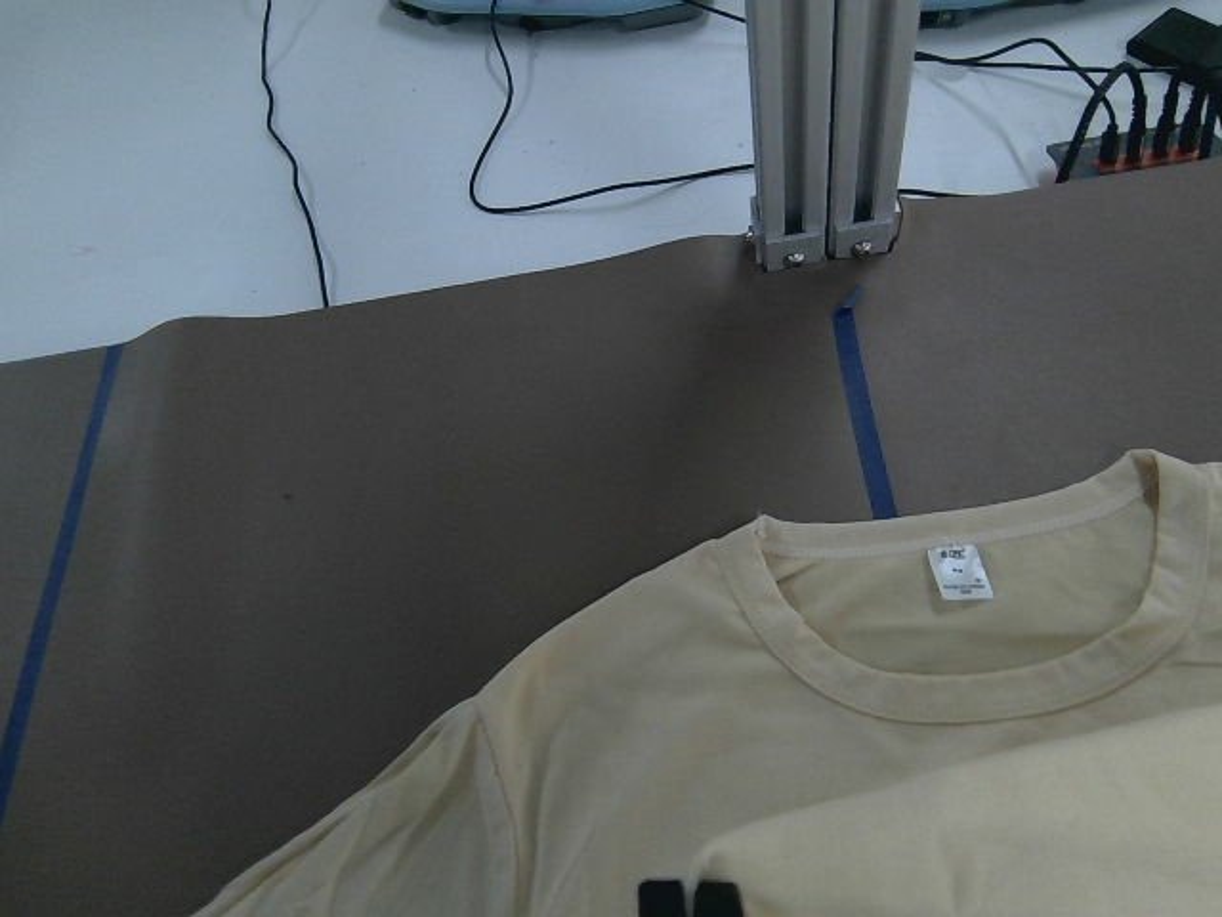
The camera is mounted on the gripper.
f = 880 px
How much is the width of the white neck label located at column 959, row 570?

roughly 2.0 centimeters

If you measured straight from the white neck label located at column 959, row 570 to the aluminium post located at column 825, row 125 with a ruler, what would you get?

roughly 19.1 centimeters

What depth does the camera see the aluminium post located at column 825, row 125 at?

roughly 36.8 centimeters

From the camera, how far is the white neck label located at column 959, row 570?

roughly 35.4 centimeters

